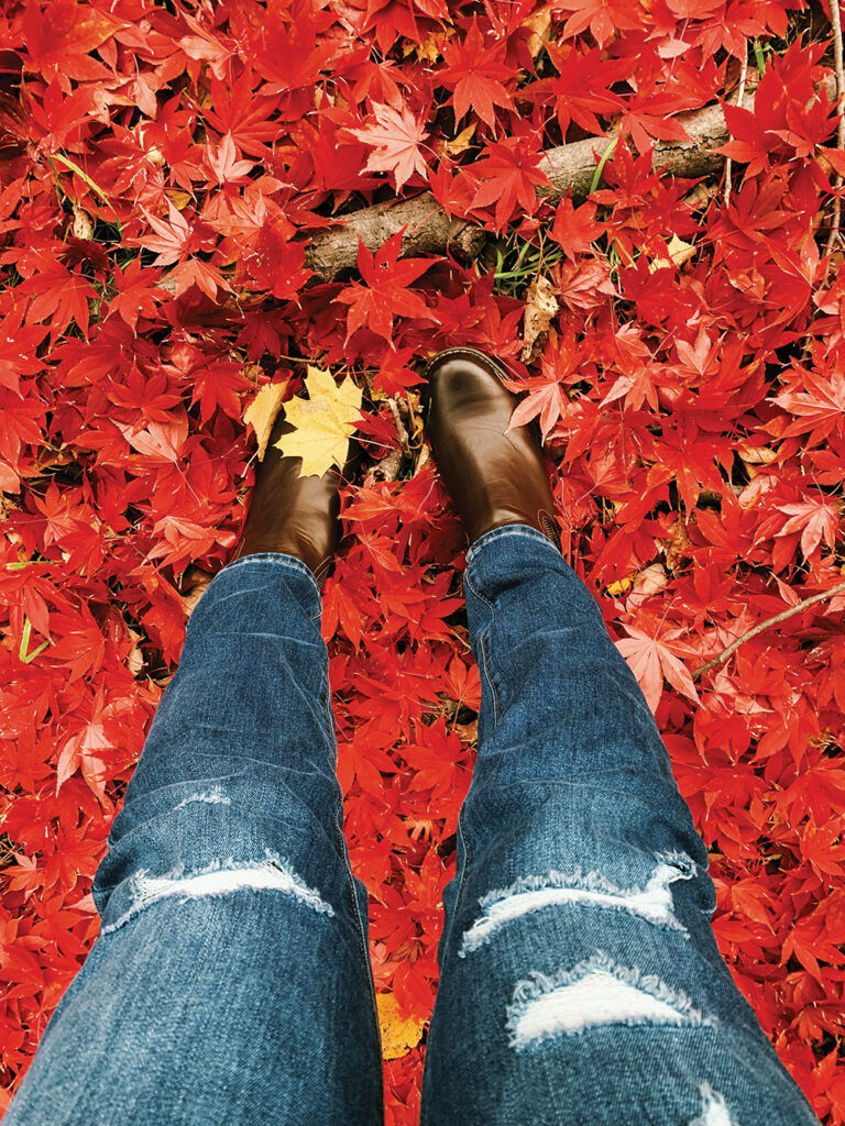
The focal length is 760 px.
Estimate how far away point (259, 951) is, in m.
0.414
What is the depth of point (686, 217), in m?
0.638
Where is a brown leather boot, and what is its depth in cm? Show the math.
Position in the image: (484, 448)
Edges: (443, 353), (557, 547)
Span in pixels = √((557 - 443)² + (547 - 353)²) = 225 px
Physical span ≈ 20.2 cm
Depth = focal length · physical span / span in pixels = 760 · 20.2 / 225 = 68.2 cm
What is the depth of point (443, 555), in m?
0.731
